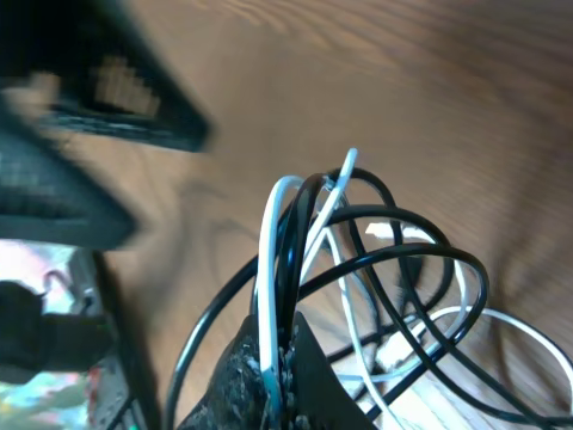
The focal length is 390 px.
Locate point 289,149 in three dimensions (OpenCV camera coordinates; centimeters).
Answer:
(0.2, -6.1, 36.7)

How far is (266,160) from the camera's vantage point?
1.256 feet

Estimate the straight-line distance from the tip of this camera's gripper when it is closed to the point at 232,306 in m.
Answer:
0.267

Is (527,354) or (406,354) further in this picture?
(406,354)

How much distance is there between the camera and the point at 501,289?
222 millimetres

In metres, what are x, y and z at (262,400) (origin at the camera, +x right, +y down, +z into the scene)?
(-0.004, 0.031, 0.065)

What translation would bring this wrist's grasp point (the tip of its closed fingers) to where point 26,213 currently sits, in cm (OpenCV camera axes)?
(-6.6, -3.5, 0.7)

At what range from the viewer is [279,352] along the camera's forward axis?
0.244 ft

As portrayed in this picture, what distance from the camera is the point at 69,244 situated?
10.4cm

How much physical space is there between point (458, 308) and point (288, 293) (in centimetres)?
17.7

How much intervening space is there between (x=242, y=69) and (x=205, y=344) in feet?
1.030

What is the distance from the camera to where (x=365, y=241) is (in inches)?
11.28

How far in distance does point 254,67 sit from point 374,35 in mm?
156

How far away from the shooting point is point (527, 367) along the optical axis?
20.4 cm

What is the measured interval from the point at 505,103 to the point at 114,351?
429 mm

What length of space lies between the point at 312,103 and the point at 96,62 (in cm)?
24.4

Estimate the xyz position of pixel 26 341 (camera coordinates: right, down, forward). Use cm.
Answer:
(-24.9, 12.1, 35.6)

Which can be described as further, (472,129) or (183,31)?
(183,31)

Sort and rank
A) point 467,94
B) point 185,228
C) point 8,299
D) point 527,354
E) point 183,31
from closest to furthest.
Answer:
point 527,354 → point 467,94 → point 8,299 → point 185,228 → point 183,31

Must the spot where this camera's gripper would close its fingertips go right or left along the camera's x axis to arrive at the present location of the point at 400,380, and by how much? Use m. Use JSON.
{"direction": "right", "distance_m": 0.075}

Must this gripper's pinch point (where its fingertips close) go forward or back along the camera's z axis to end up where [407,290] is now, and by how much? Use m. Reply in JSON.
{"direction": "forward", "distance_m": 0.142}

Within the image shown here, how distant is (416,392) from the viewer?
234 millimetres

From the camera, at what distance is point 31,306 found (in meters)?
0.372

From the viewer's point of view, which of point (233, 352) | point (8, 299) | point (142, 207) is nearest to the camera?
point (233, 352)

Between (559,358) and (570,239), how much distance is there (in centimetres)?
6.1

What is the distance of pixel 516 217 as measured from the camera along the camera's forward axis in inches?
8.97
